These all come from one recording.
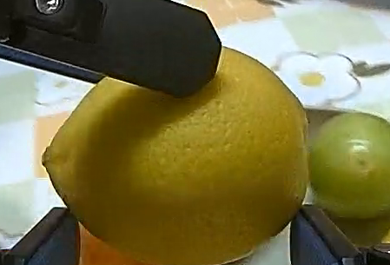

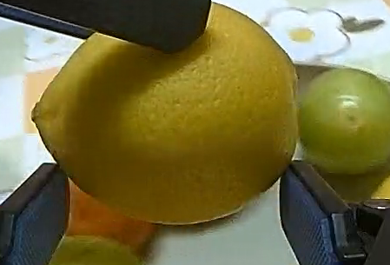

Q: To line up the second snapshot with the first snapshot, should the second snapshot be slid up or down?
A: Down
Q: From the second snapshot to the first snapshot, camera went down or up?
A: Up
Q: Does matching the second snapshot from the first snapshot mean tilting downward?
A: Yes
